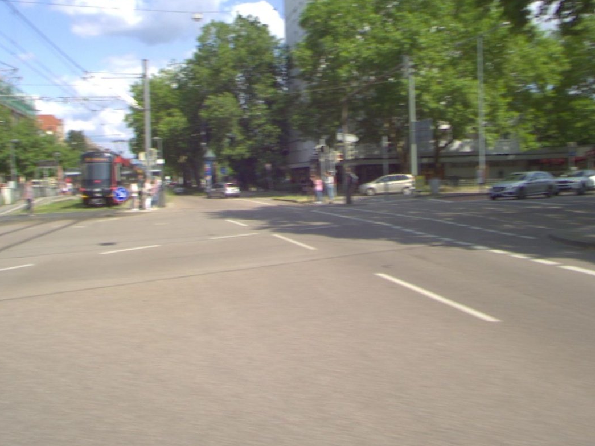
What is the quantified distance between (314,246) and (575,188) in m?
26.9

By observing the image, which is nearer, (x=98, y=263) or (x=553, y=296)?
(x=553, y=296)

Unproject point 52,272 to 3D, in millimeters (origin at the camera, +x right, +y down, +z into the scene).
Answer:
(-4187, 812, 9368)

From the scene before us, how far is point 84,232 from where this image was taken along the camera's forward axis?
16.9 m

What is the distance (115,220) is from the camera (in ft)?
71.4

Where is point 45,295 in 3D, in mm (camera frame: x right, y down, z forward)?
(-3425, 946, 7468)

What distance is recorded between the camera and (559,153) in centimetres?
6611

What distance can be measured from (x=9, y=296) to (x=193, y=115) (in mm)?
68525

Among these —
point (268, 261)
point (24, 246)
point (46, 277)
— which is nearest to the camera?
point (46, 277)

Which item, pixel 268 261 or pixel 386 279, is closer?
pixel 386 279

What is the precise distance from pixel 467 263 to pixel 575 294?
2.55m

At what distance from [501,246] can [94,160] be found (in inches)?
1081

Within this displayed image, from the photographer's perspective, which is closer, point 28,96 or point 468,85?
point 28,96

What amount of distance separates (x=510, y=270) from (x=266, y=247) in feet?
16.1

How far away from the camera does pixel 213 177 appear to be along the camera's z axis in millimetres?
65792

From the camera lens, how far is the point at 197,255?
36.8ft

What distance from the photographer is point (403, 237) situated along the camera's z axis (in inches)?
553

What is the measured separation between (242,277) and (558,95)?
61873mm

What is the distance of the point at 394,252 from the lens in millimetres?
11211

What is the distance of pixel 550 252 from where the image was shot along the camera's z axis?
11491 mm

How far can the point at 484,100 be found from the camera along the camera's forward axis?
42260mm

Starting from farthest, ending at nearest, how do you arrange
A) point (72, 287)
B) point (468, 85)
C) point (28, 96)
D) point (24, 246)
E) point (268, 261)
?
point (468, 85), point (28, 96), point (24, 246), point (268, 261), point (72, 287)

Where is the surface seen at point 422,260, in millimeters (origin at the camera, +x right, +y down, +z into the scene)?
(2281, 647, 10427)
